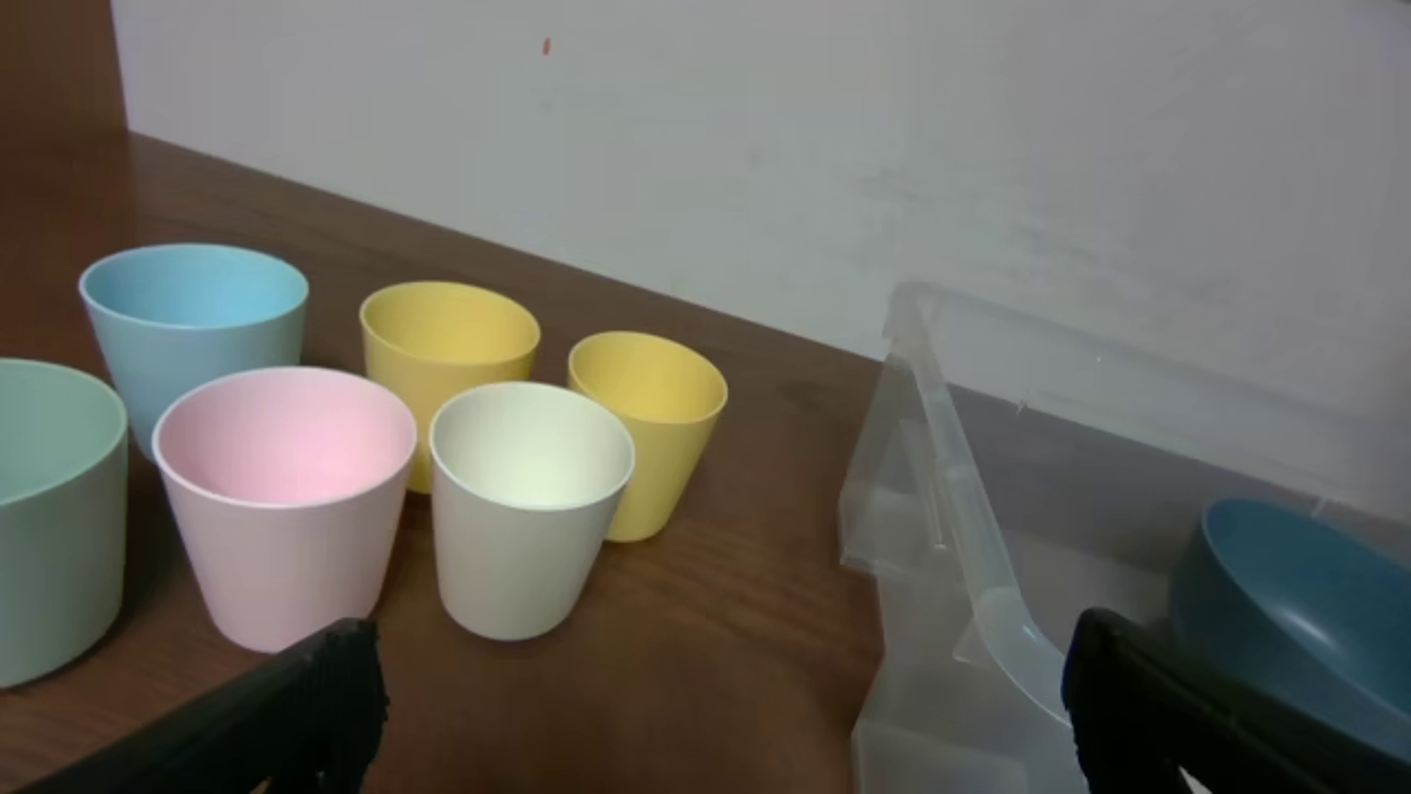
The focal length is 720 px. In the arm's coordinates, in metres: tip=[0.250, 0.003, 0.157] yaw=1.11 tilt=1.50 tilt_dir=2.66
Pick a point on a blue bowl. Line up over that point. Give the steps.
Blue bowl: pixel (1290, 598)
Going straight down, the gripper lands: below the picture
Gap right in the picture ≈ 0.351 m
Gap up in the picture ≈ 0.204 m
Picture right, in the arm's axes = (cos(yaw), sin(yaw)) = (cos(1.11), sin(1.11)) = (0.445, 0.896)
Picture up, in the arm's axes = (-sin(yaw), cos(yaw)) = (-0.896, 0.445)
Move = gap right × picture right + gap up × picture up = 0.351 × (0.445, 0.896) + 0.204 × (-0.896, 0.445) = (-0.027, 0.405) m
Target = tip + move = (0.250, 0.003) + (-0.027, 0.405) = (0.223, 0.408) m
Distance to move = √((-0.027)² + 0.405²) = 0.406 m
Lined up before moving (within 0.02 m)? 0.406 ≥ 0.02, so no
